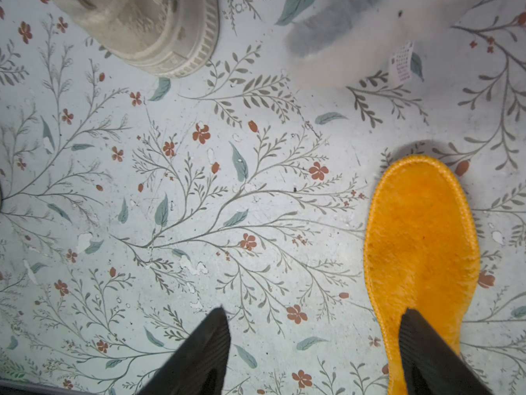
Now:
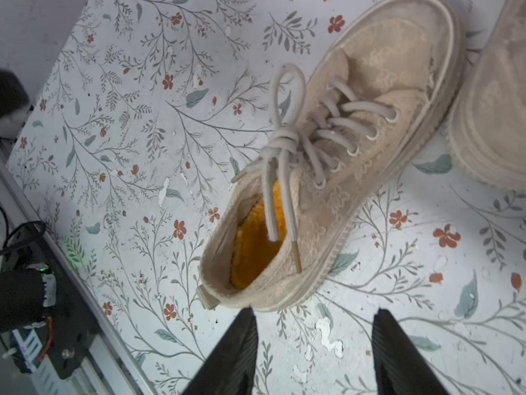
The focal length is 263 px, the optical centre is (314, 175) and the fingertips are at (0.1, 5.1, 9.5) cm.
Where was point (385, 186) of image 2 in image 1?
[146, 132]
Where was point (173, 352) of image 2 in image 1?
[125, 367]
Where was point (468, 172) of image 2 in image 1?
[180, 74]
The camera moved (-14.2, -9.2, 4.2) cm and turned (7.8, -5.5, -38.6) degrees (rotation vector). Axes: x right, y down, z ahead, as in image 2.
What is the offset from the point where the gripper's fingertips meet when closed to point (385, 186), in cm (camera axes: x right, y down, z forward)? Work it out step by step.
Match in image 1: (146, 132)
Lens distortion: small
Without the rotation = (146, 132) rotated by (-7.8, 5.5, 38.6) degrees = (229, 87)
Parallax in x = 229 - 385 = -156 px
Pixels from centre = 229 - 314 = -85 px
Depth = (focal length · move right - pixels from centre · move ahead) / parallax = (263 · (-14.2) - (-85) · 4.2) / (-156) = (-3734.6 - (-357)) / (-156) = -3377.6 / (-156) = 21.7 cm
Right of the camera = (x - centre x) · depth / focal length = (385 - 314) · 21.7 / 263 = 5.9 cm
Down from the camera = (y - centre y) · depth / focal length = (186 - 175) · 21.7 / 263 = 0.9 cm
From the fingertips = (right, down, depth) - fingertips = (5.9, 0.9, 21.7) - (0.1, 5.1, 9.5) = (5.8, -4.2, 12.2) cm
Between the fingers? no
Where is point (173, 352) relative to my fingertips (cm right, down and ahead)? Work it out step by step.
Match in image 1: (125, 367)
Lens distortion: small, but non-square pixels can throw off triangulation
Depth by eye ≈ 26.3 cm
Right of the camera ≈ -14.1 cm
Down from the camera ≈ 16.5 cm
From the fingertips = (right, down, depth) - fingertips = (-14.1, 16.5, 26.3) - (0.1, 5.1, 9.5) = (-14.2, 11.4, 16.8) cm
Between the fingers? no
